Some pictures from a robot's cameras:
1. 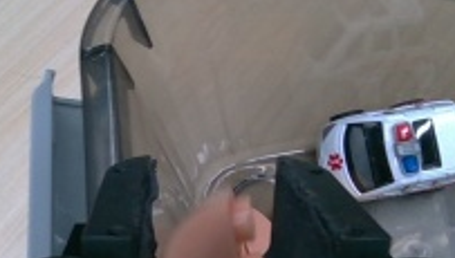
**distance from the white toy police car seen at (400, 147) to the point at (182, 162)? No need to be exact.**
~10 centimetres

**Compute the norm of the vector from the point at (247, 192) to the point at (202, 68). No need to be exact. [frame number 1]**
~8 centimetres

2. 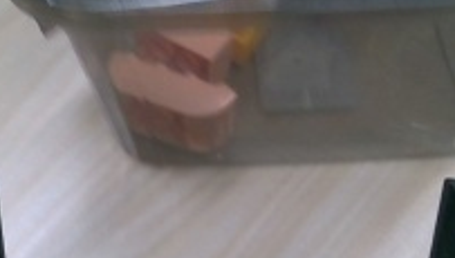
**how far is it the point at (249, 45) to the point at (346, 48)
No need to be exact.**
~3 centimetres

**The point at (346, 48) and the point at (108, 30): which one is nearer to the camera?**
the point at (108, 30)

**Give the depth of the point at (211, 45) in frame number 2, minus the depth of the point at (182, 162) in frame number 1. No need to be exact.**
-8 centimetres

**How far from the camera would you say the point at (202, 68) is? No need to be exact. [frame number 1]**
~20 centimetres

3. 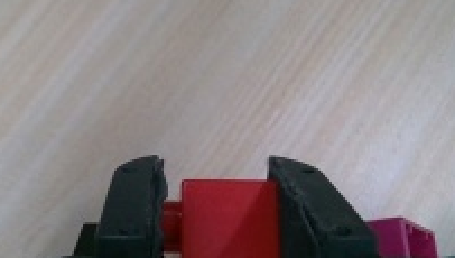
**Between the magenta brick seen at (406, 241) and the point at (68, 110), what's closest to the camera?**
the magenta brick seen at (406, 241)

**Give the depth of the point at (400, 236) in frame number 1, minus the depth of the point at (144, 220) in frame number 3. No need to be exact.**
16 centimetres

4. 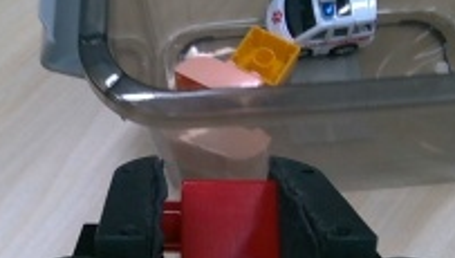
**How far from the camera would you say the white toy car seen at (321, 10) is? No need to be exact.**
~29 centimetres

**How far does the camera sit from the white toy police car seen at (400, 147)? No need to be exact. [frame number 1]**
~22 centimetres

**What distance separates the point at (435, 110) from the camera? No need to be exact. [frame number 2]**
~21 centimetres

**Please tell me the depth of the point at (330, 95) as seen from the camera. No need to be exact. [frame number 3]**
~16 centimetres

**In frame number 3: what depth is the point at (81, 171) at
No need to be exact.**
~13 centimetres

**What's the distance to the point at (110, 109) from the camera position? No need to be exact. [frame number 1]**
~14 centimetres

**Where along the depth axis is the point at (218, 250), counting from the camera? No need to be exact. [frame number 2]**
~22 centimetres

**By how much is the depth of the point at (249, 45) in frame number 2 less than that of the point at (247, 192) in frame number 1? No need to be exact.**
10 centimetres

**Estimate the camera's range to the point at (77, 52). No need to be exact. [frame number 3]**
~15 centimetres

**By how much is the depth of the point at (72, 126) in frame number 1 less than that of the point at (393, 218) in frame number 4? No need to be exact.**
14 centimetres

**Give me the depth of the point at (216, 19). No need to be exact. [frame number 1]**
~18 centimetres

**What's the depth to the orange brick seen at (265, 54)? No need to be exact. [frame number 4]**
~30 centimetres

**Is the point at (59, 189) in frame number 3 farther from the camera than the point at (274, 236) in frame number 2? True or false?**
false

